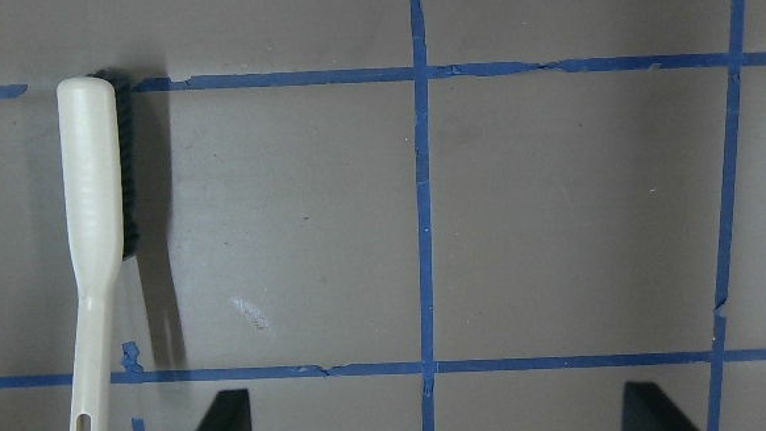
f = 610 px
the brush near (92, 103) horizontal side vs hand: left
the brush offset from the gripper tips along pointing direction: 27 centimetres
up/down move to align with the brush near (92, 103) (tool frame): up by 8 centimetres
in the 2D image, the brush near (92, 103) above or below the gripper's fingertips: above
